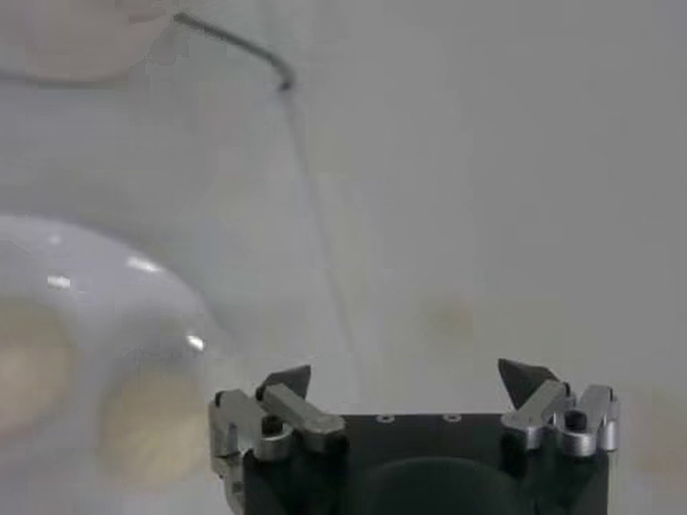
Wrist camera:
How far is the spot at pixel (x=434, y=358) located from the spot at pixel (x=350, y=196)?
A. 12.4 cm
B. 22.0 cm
B
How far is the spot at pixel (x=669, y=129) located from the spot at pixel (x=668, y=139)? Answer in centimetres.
0.8 cm
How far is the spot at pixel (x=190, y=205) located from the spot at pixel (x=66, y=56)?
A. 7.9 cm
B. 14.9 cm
B
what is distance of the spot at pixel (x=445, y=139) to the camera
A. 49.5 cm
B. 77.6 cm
A
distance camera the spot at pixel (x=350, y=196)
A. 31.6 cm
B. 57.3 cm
B
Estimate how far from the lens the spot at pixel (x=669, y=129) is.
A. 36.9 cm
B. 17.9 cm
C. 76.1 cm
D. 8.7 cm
A
